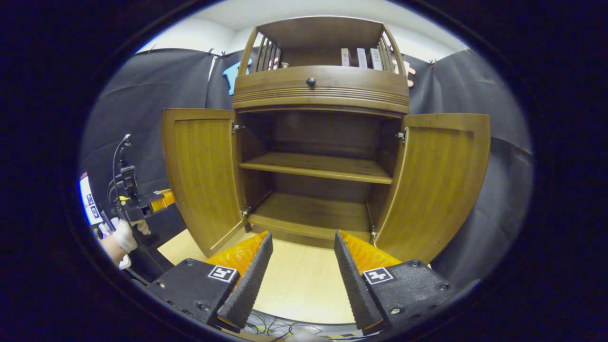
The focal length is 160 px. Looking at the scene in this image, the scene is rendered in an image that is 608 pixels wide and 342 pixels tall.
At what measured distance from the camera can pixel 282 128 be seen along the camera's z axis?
0.797 meters

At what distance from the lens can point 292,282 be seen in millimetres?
375

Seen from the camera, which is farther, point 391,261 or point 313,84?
point 313,84

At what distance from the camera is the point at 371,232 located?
1.774 feet

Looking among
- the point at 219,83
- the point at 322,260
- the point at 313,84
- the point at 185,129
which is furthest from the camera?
the point at 219,83

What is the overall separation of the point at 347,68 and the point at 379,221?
1.871 ft

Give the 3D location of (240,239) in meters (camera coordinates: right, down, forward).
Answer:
(-0.290, 0.327, 0.571)

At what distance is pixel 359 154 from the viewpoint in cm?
75.0

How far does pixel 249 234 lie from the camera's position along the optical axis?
0.615 m

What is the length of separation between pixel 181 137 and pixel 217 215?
1.035 feet

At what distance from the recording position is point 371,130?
69.4cm

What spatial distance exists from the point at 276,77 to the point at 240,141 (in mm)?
291

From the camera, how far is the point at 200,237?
1.164 ft

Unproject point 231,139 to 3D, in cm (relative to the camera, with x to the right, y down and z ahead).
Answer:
(-25.1, -13.5, 45.6)

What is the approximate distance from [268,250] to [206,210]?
0.393 metres

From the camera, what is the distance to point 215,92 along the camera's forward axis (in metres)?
0.848

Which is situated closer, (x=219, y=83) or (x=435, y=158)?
(x=435, y=158)
